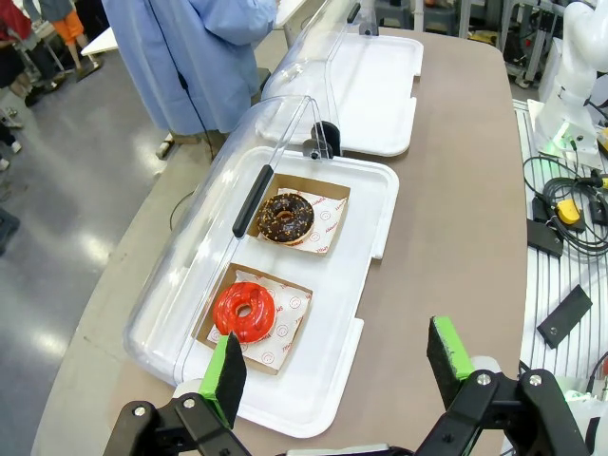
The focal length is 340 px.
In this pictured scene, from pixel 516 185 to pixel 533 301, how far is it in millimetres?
244

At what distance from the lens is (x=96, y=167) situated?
2066 millimetres

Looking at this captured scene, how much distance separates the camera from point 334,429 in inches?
16.15

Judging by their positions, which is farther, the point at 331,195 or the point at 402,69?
the point at 402,69

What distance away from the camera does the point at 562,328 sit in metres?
0.530

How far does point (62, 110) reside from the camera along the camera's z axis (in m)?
2.648

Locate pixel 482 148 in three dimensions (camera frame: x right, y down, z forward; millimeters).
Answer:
(358, -170, 615)

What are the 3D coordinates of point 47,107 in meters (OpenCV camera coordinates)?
(-2.756, -1.345, 2.788)

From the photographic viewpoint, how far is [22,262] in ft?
5.732

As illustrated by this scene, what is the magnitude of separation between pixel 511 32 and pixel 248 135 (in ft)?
8.424

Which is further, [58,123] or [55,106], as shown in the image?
[55,106]

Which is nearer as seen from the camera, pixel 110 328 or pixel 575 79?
pixel 575 79

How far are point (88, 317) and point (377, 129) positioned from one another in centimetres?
164.9

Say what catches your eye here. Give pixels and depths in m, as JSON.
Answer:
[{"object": "chocolate donut", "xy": [286, 217], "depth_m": 0.555}, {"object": "table", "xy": [456, 199], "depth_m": 0.565}, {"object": "red donut", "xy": [244, 312], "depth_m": 0.485}]

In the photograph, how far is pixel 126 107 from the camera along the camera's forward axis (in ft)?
7.863

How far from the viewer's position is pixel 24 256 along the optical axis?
176.7 cm

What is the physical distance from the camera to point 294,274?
0.524 meters

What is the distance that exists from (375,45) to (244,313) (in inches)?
30.30
